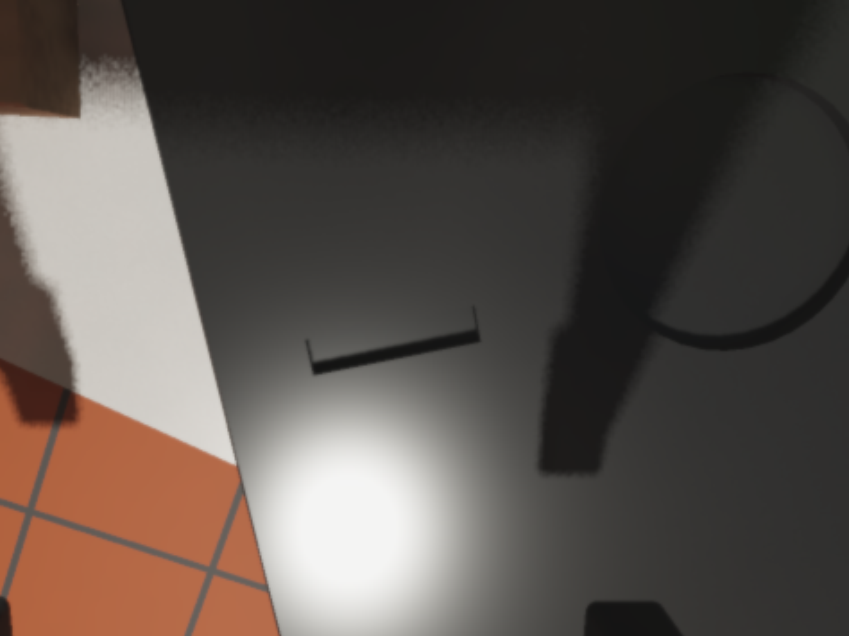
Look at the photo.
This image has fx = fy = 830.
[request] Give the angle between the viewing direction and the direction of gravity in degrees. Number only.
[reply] 11
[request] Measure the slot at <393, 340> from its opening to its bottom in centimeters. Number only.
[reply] 0.3
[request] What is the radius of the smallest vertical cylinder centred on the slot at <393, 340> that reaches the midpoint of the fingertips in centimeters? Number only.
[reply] 3.5
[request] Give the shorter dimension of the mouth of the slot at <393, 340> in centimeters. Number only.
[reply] 0.6
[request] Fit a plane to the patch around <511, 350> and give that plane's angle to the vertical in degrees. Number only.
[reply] 90
